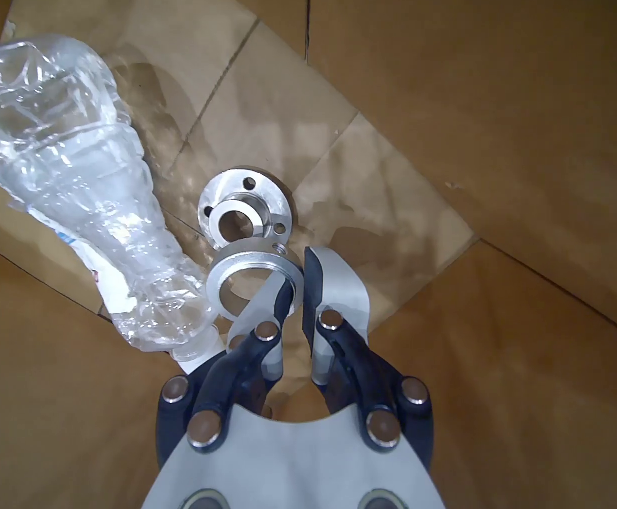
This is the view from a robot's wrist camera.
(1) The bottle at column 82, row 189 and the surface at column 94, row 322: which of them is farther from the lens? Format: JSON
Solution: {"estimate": "surface at column 94, row 322"}
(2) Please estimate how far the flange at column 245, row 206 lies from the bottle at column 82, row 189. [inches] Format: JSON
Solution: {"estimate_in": 3}
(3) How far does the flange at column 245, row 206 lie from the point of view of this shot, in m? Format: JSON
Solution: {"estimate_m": 0.13}
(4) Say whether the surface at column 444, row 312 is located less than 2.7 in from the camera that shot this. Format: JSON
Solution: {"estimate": false}
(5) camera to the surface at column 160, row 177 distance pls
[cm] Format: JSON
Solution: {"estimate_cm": 14}
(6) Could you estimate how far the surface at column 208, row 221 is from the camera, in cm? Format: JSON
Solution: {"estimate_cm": 15}
